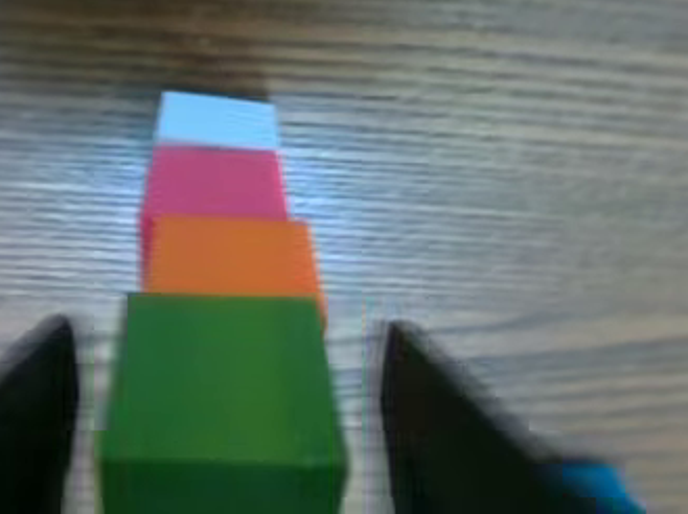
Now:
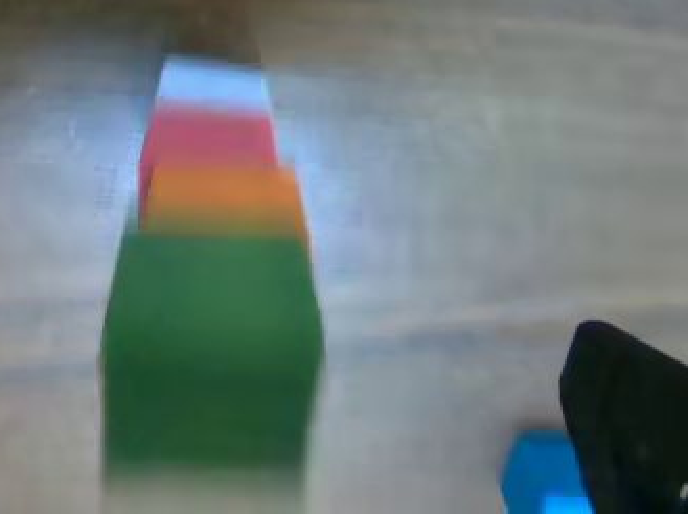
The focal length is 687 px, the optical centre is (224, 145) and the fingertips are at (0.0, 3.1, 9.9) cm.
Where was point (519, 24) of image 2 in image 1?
[542, 45]
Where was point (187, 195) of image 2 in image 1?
[191, 249]
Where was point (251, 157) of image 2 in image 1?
[258, 199]
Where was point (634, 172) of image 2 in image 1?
[660, 198]
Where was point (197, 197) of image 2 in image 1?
[202, 251]
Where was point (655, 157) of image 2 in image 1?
[683, 182]
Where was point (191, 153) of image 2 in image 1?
[194, 195]
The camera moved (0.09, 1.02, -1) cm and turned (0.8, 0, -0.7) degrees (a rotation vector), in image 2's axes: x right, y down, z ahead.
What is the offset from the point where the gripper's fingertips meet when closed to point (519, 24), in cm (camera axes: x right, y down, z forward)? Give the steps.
Match in image 1: (542, 45)
Lens distortion: small
With the camera's turn undone = (542, 45) rotated by (-0.8, 0, 0.7) degrees = (543, 59)
Disparity in y = 59 − 24 = 35 px
Pixels from centre = 59 − 145 = -86 px
Depth = (focal length × move down − pixels from centre × move ahead) ÷ disparity = (687 × 1.02 − (-86) × (-1)) ÷ 35 = (700.74 − 86) ÷ 35 = 614.74 ÷ 35 = 17.6 cm
Right of the camera = (x − centre x) × depth ÷ focal length = (519 − 224) × 17.6 ÷ 687 = 7.6 cm
Down from the camera = (y − centre y) × depth ÷ focal length = (24 − 145) × 17.6 ÷ 687 = -3.1 cm
Offset = (right, down, depth) − fingertips = (7.6, -3.1, 17.6) − (0.0, 3.1, 9.9) = (7.6, -6.2, 7.7) cm
Would closing now pinch that exact spot? no
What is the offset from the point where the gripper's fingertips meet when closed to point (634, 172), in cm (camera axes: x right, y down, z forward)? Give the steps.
Match in image 1: (660, 198)
Lens distortion: small
With the camera's turn undone = (660, 198) rotated by (-0.8, 0, 0.7) degrees = (660, 213)
Disparity in y = 213 − 172 = 41 px
Pixels from centre = 213 − 145 = 68 px
Depth = (focal length × move down − pixels from centre × move ahead) ÷ disparity = (687 × 1.02 − 68 × (-1)) ÷ 41 = (700.74 − (-68)) ÷ 41 = 768.74 ÷ 41 = 18.7 cm
Right of the camera = (x − centre x) × depth ÷ focal length = (634 − 224) × 18.7 ÷ 687 = 11.2 cm
Down from the camera = (y − centre y) × depth ÷ focal length = (172 − 145) × 18.7 ÷ 687 = 0.7 cm
Offset = (right, down, depth) − fingertips = (11.2, 0.7, 18.7) − (0.0, 3.1, 9.9) = (11.2, -2.4, 8.8) cm
Would closing now pinch that exact spot? no
